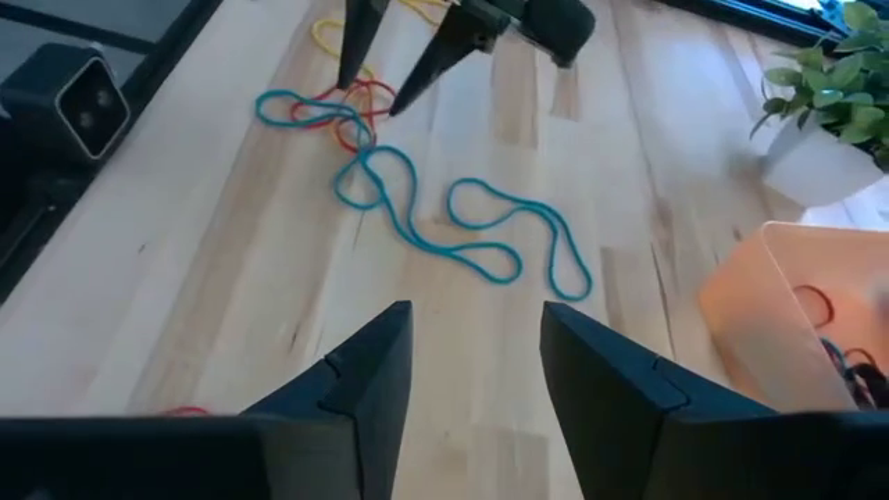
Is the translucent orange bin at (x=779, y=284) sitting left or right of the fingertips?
Right, I think.
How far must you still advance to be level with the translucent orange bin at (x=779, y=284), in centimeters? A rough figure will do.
Looks like 13 centimeters.
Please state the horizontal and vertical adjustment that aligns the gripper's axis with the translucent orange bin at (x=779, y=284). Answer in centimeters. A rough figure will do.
Move 18 centimeters right and 5 centimeters down.
